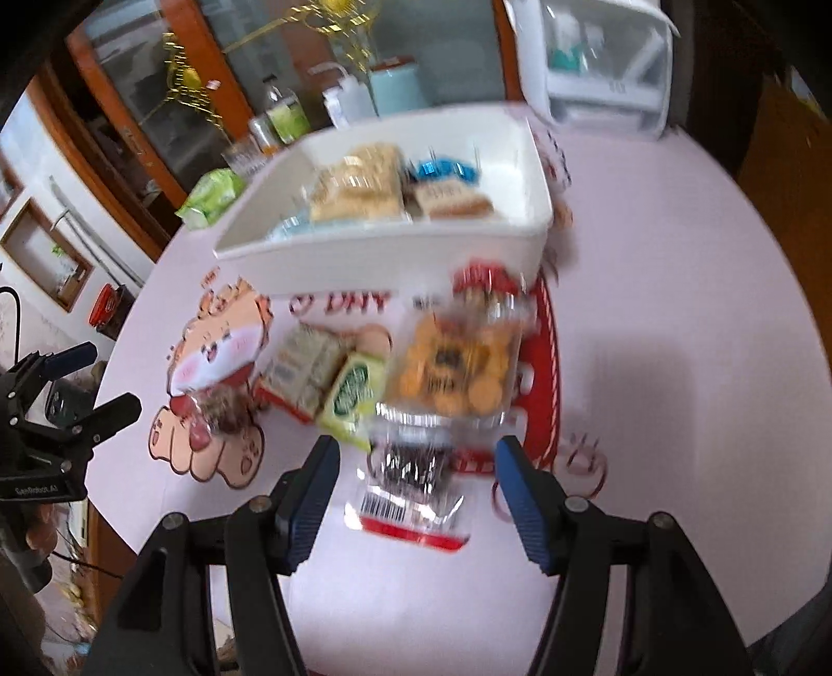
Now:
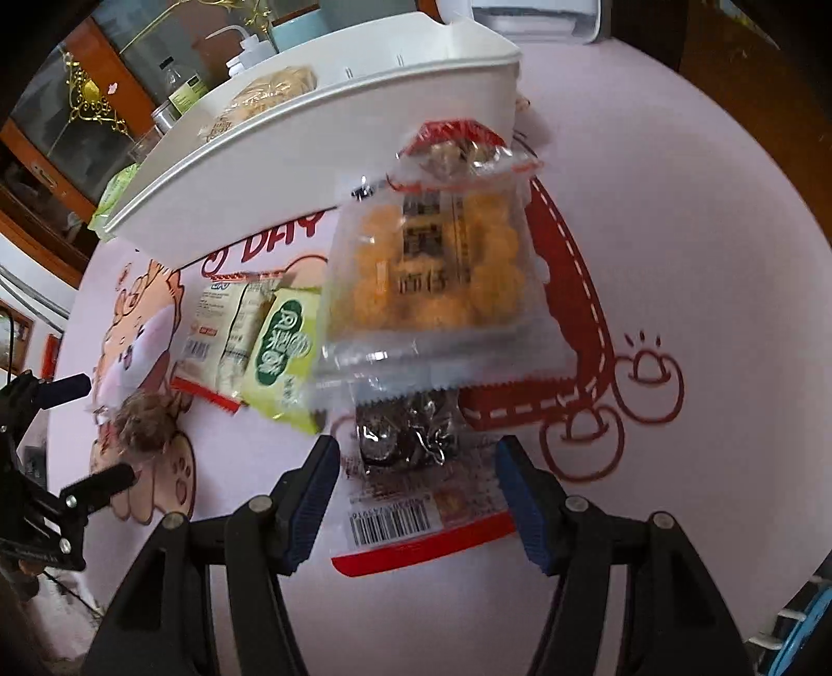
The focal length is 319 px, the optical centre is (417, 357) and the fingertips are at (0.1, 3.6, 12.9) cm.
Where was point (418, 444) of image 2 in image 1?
[412, 476]
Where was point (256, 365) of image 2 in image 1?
[333, 402]
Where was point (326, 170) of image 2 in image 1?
[398, 268]
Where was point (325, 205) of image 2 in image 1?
[393, 288]
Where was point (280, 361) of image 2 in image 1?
[351, 402]
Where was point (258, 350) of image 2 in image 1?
[336, 392]
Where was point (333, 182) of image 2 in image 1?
[402, 274]
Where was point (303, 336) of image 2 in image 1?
[368, 389]
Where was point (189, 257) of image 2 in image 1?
[279, 292]
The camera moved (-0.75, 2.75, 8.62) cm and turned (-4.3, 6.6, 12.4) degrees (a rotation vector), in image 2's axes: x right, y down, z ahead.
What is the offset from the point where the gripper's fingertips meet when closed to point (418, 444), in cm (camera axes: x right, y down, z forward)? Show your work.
In image 1: (412, 476)
Lens distortion: too large to triangulate
Depth by eye ≈ 11.8 cm
Right of the camera = (x − centre x) × depth ÷ focal length = (418 − 417) × 11.8 ÷ 319 = 0.0 cm
Down from the camera = (y − centre y) × depth ÷ focal length = (444 − 357) × 11.8 ÷ 319 = 3.2 cm
Offset = (right, down, depth) − fingertips = (0.0, 3.2, 11.8) − (0.1, 3.6, 12.9) = (-0.1, -0.4, -1.1) cm
If I closed now, would that point be between the fingertips? yes
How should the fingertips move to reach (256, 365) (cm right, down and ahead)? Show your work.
In image 1: (333, 402)
Lens distortion: too large to triangulate
Depth by eye ≈ 14.0 cm
Right of the camera ≈ -7.8 cm
Down from the camera ≈ 0.4 cm
Offset = (right, down, depth) − fingertips = (-7.8, 0.4, 14.0) − (0.1, 3.6, 12.9) = (-7.9, -3.2, 1.1) cm
If I closed now, would that point be between the fingertips? no
